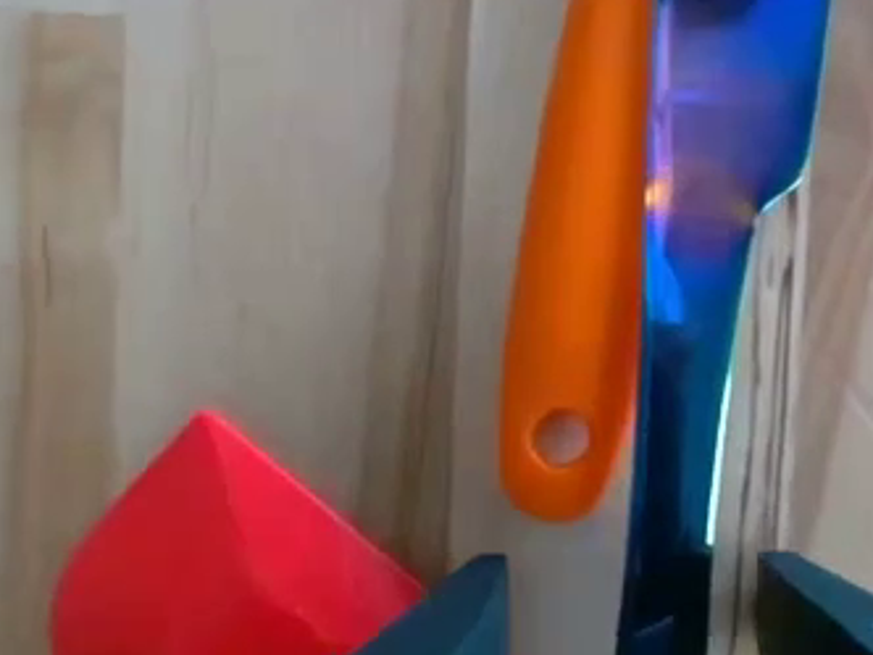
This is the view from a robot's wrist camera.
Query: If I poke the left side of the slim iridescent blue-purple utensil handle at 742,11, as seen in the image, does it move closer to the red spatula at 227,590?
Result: no
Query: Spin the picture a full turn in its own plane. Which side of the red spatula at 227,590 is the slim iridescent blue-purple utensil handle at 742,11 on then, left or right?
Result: right
